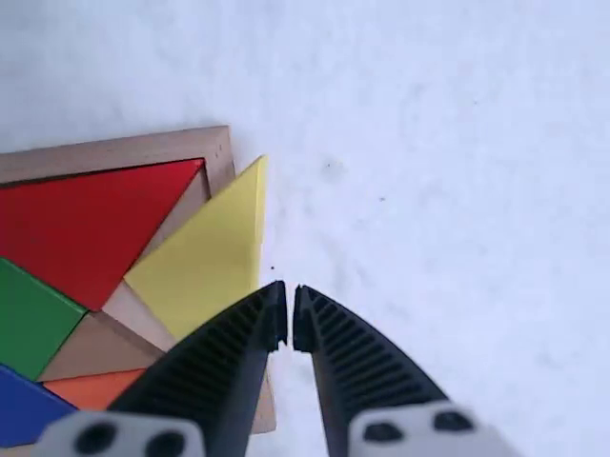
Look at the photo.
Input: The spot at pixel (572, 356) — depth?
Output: approximately 18.3 centimetres
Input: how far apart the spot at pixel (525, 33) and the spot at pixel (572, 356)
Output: approximately 13.2 centimetres
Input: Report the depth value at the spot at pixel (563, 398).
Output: approximately 18.7 centimetres
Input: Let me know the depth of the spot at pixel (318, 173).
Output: approximately 16.1 centimetres
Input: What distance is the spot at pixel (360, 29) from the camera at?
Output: approximately 15.2 centimetres
